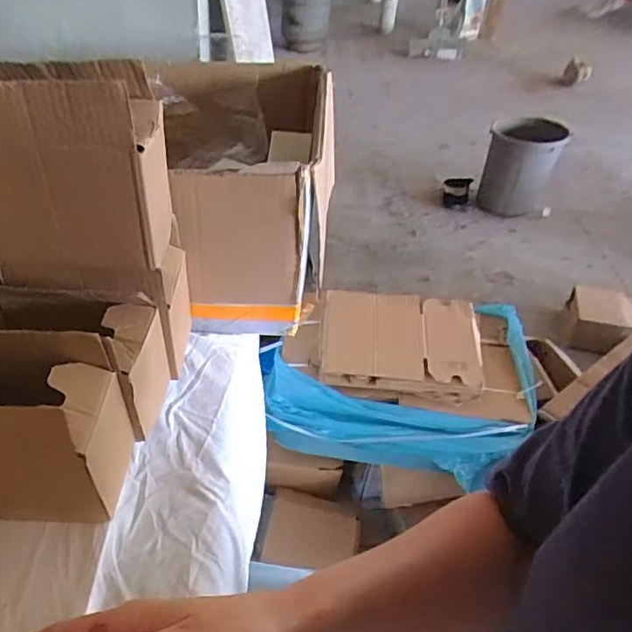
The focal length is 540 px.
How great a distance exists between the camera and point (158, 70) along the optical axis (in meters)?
0.806

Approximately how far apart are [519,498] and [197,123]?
690mm

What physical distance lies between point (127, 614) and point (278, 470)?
0.901m

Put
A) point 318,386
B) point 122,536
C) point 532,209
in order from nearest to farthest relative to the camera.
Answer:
1. point 122,536
2. point 318,386
3. point 532,209

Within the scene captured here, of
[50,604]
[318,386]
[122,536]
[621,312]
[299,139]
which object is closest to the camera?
[50,604]

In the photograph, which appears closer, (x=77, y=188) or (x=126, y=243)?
(x=77, y=188)

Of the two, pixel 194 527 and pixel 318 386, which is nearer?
pixel 194 527

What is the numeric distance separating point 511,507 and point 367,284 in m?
1.679

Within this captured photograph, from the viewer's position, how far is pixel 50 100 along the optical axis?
37.9 cm

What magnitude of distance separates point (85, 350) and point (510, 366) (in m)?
0.805

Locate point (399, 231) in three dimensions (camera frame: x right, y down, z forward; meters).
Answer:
(0.290, -0.306, 2.273)

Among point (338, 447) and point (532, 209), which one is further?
point (532, 209)

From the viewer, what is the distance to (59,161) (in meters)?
0.416

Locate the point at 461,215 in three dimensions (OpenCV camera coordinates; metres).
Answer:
(0.539, -0.376, 2.396)

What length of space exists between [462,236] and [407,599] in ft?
6.827

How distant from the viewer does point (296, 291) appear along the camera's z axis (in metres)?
0.660

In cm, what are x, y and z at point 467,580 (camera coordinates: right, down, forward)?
(8.1, 14.8, 30.4)

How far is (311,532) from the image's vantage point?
1068mm

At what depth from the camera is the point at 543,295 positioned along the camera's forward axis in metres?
1.957

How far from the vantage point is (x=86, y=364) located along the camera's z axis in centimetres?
43.6

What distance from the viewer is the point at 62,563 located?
42.5 cm

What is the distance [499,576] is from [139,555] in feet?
0.992

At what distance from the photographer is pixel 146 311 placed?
50.9cm
